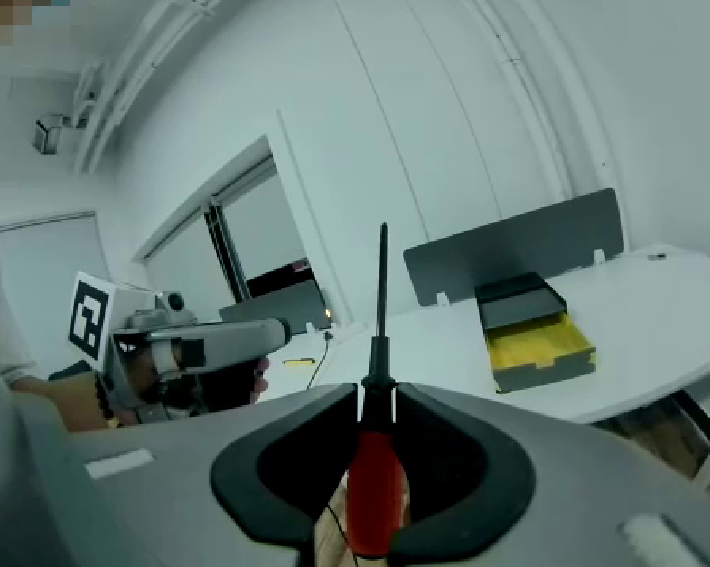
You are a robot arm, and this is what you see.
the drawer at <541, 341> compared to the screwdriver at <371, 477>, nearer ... The screwdriver.
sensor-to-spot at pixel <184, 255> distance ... 73.1 inches.
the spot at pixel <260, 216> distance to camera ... 58.2 inches.
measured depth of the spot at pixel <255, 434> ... 2.4 inches.
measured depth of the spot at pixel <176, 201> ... 59.4 inches.
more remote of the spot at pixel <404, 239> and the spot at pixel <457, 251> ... The spot at pixel <404, 239>.
